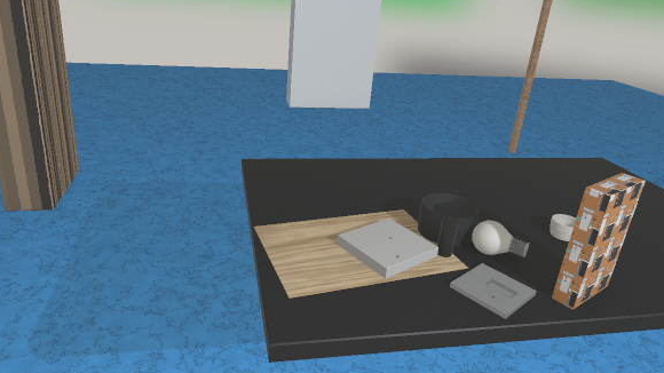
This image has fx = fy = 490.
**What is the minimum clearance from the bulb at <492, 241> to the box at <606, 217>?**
Approximately 0.07 m.

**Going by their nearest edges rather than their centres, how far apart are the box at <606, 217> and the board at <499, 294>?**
Approximately 0.02 m.

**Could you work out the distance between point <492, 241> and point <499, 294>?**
Approximately 0.11 m.

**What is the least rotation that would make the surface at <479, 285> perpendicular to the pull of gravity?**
Approximately 0°.

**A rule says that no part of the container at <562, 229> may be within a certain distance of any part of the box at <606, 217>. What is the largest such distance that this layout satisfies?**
Approximately 0.11 m.

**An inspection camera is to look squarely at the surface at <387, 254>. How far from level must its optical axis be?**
Approximately 90°.

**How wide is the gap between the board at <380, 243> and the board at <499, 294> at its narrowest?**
Approximately 0.06 m.

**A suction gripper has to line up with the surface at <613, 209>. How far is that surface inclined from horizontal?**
Approximately 90°.

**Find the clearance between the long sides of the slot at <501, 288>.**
Approximately 0.02 m.

